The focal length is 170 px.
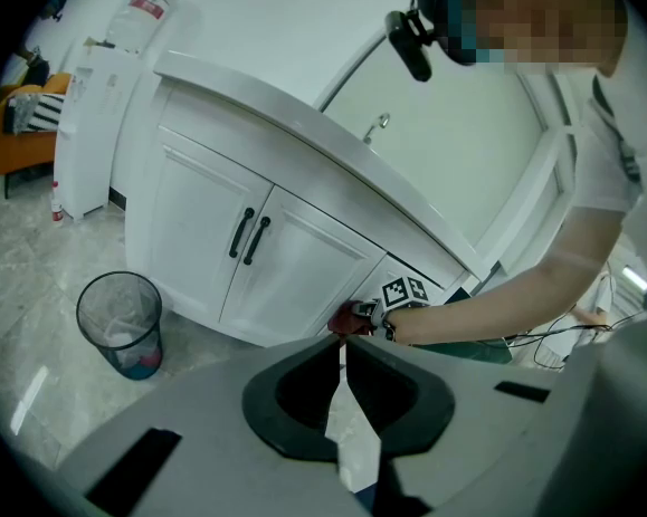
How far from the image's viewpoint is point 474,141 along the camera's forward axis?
72.6 centimetres

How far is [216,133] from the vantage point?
0.774 feet

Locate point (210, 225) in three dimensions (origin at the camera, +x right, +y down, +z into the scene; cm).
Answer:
(-23.9, -6.9, 32.1)

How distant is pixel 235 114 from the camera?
0.732 ft

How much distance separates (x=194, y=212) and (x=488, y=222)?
1843mm

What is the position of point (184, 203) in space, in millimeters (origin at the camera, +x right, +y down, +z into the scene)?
(-291, -111, 293)

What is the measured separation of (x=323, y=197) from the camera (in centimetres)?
30.9

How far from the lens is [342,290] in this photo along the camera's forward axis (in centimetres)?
42.8

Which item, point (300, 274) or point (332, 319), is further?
point (332, 319)

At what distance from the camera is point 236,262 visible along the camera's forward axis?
0.368m

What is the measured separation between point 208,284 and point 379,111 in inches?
41.78

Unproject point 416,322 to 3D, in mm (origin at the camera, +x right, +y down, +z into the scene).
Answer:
(176, 124, 285)

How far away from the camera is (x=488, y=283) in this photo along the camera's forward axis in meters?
1.567

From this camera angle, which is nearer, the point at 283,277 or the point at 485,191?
the point at 283,277

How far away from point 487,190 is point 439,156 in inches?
22.59

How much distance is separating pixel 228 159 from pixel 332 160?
7.51 inches

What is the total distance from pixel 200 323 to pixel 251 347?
0.829 feet

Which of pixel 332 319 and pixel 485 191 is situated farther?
pixel 485 191

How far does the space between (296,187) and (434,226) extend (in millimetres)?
291

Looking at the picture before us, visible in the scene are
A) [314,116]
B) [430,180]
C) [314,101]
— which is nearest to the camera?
[314,116]

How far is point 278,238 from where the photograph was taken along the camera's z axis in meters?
0.345

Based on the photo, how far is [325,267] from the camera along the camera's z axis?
1.278ft

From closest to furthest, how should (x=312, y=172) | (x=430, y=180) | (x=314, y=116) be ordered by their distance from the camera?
(x=314, y=116)
(x=312, y=172)
(x=430, y=180)
